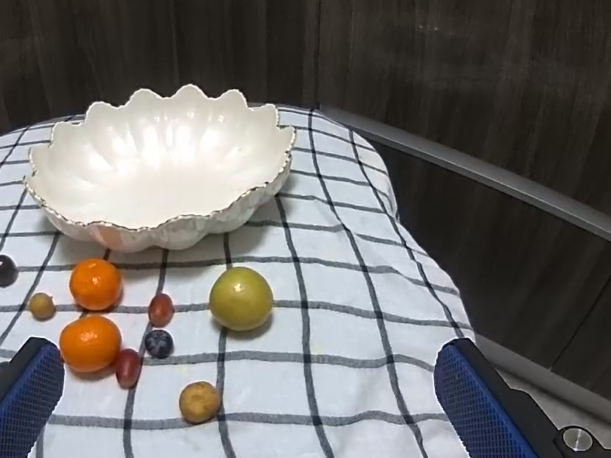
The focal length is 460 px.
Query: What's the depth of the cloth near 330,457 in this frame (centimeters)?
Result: The camera is 24.2 cm from the cloth near 330,457.
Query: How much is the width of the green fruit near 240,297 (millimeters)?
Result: Something like 45 mm.
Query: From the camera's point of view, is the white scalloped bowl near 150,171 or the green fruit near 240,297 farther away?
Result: The white scalloped bowl, it's more distant.
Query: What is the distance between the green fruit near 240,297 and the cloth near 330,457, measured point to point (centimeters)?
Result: 12.8 cm or so.
